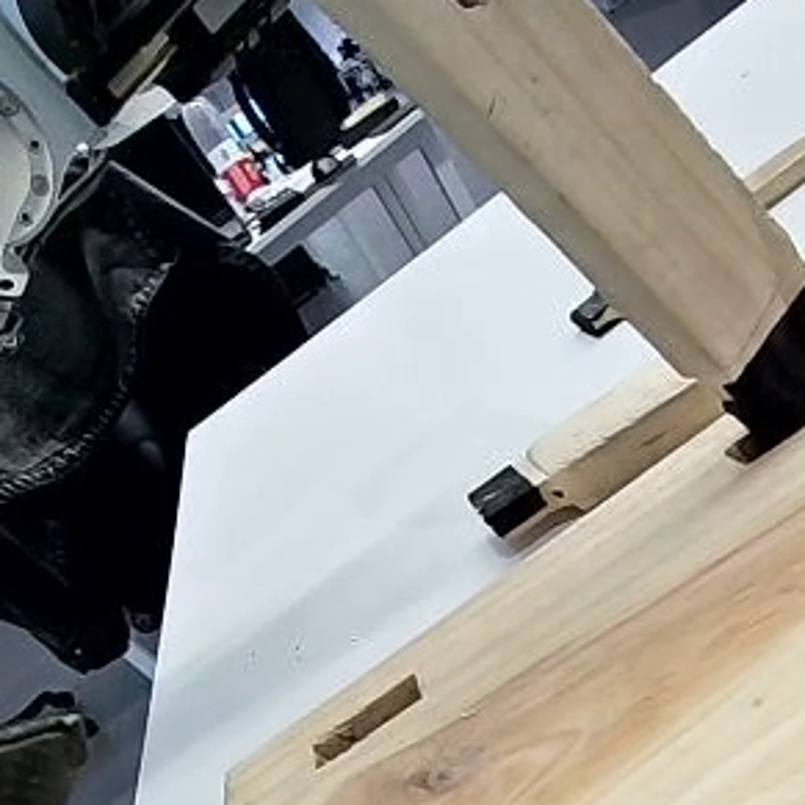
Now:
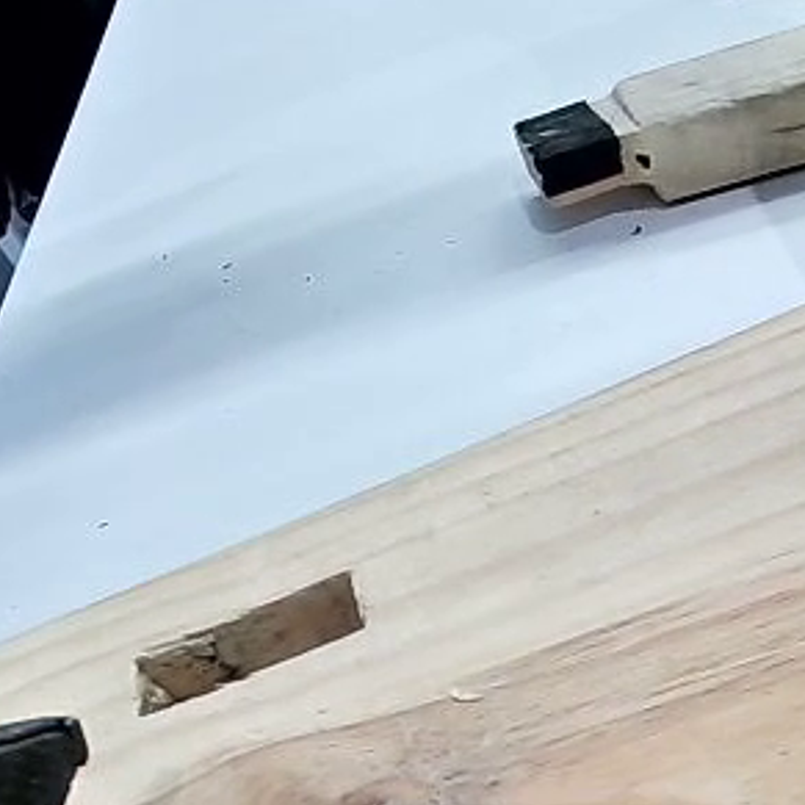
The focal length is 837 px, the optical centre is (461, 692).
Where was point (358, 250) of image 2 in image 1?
[387, 613]
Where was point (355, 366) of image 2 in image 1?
hidden
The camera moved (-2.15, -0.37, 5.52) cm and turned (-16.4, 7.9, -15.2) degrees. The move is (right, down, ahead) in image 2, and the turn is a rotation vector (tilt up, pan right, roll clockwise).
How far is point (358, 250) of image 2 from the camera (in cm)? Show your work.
Match in image 1: (387, 613)
Lens distortion: small
With the camera's turn undone = (387, 613) rotated by (16.4, -7.9, 15.2) degrees = (319, 320)
Shift in y = 320 - 250 = 70 px
Pixels from centre = 320 - 692 = -372 px
Depth = (focal length * move down - pixels from centre * move ahead) / shift = (837 * (-0.37) - (-372) * 5.52) / 70 = (-309.69 - (-2053.44)) / 70 = 1743.75 / 70 = 24.9 cm
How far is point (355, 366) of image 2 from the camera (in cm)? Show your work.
Match in image 1: hidden, so can't triangulate
Estimated depth ≈ 22.2 cm
